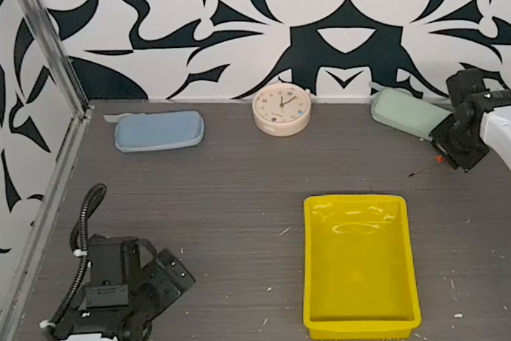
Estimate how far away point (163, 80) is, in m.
1.23
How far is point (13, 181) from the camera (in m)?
1.03
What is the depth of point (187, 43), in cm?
115.4
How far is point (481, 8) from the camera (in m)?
1.11
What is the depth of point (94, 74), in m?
1.22
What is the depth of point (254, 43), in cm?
117.2
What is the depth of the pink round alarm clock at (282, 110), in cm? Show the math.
Edge pixels: (252, 110), (311, 110)
True size ≈ 12.5 cm
Size in the image = 311 − 252 = 59 px
Focal length ≈ 560 px
Depth = focal length × true size / size in the image = 560 × 12.5 / 59 = 118.6 cm
